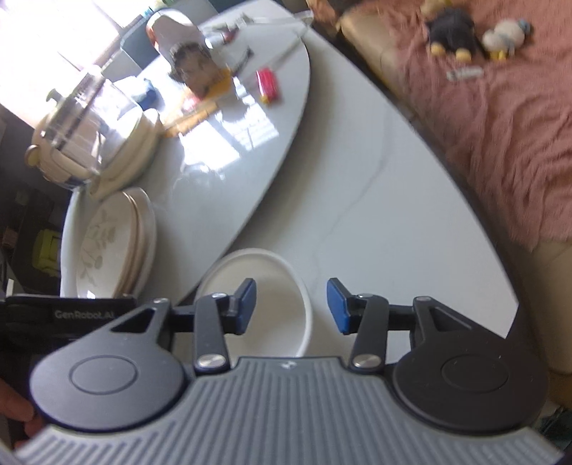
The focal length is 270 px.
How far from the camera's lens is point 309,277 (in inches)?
9.71

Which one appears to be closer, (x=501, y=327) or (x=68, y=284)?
(x=501, y=327)

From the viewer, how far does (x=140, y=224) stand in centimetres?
28.7

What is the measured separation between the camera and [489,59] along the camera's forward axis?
0.616m

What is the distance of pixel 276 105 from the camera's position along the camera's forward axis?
1.087 feet

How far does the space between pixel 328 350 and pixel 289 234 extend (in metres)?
0.121

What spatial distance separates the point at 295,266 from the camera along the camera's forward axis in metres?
0.257

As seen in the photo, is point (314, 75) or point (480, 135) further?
point (480, 135)

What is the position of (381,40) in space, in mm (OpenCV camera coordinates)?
(382, -748, 866)

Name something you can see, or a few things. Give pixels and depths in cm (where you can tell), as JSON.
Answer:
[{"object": "pink-covered sofa", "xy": [500, 125], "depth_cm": 52.2}, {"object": "red lighter", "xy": [266, 84], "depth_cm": 34.8}, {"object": "glass kettle", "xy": [89, 132]}]

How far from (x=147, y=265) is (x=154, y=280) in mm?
39

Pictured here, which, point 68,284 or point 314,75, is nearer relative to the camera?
point 314,75

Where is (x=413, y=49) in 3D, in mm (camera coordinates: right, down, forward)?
(455, -632, 749)

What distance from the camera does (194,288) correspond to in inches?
10.90

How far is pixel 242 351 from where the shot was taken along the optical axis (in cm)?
23.4

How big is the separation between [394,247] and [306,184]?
116 millimetres

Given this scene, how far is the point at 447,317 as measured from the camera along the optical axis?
7.5cm

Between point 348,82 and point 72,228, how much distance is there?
73.1 cm
